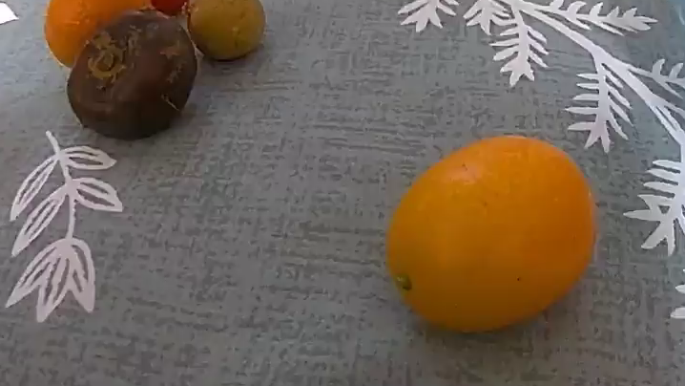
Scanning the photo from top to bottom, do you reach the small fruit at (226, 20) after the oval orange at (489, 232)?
no
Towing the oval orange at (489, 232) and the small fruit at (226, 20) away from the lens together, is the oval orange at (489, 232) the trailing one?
yes
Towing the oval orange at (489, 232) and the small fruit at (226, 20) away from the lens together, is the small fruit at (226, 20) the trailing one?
no
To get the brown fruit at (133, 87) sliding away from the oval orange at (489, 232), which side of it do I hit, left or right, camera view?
right
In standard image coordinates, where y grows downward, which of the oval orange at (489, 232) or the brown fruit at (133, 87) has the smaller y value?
the brown fruit
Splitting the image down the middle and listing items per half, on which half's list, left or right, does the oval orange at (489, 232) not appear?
left
